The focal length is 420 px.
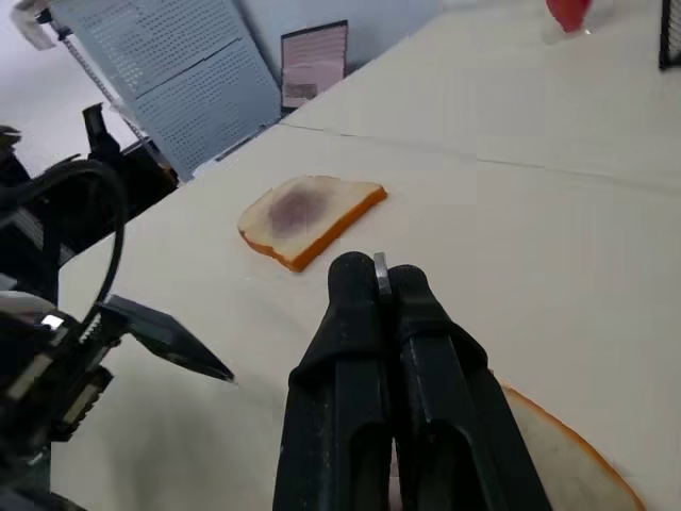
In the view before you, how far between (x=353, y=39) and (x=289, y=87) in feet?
0.761

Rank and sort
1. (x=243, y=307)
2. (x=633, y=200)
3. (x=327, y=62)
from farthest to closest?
1. (x=327, y=62)
2. (x=243, y=307)
3. (x=633, y=200)

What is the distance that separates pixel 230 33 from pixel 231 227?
47.83 inches

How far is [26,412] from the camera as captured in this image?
17.1 centimetres

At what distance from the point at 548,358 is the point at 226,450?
173 mm

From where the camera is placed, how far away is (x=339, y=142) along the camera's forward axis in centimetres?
50.7

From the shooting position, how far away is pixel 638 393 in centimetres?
16.8

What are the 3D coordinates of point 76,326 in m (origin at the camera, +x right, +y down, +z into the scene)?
(-0.120, 0.032, 0.192)

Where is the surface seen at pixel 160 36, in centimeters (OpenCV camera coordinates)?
(-55.4, -69.8, 131.1)

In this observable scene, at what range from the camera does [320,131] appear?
0.567 m

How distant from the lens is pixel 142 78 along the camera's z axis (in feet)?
4.377

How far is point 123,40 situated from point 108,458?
1384mm

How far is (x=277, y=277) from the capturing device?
0.342 meters

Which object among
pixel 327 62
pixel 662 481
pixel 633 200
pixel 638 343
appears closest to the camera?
pixel 662 481

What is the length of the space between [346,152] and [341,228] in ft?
0.519

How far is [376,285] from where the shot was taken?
0.278 feet

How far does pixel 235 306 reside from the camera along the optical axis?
0.335 meters

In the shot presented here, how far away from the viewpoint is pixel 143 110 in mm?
1372

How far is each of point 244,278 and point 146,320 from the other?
169 mm

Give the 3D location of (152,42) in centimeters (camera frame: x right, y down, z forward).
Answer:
(-57.5, -67.9, 130.7)

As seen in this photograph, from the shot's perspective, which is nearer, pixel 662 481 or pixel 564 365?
pixel 662 481

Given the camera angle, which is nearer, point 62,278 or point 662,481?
point 662,481

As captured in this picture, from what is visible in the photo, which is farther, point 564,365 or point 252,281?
point 252,281
